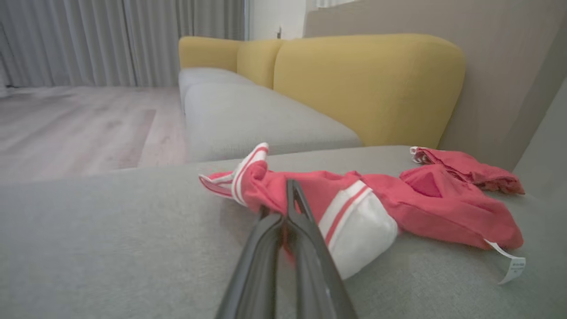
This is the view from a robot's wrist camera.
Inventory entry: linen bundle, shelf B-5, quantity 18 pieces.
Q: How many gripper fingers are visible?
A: There are two gripper fingers visible.
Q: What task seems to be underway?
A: Picking up or folding clothing
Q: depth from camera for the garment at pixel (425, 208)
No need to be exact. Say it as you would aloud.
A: Twenty-four centimetres.
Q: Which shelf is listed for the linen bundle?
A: Shelf B-5
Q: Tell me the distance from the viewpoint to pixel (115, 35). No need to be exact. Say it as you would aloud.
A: Two hundred sixty-six centimetres.
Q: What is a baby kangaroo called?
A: A joey
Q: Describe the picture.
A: A dark two-fingered gripper is at a crumpled red and white garment on a grey surface, with a grey and yellow sofa and a curtain in the background.
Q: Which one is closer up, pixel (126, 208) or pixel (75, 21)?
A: Pixel (126, 208).
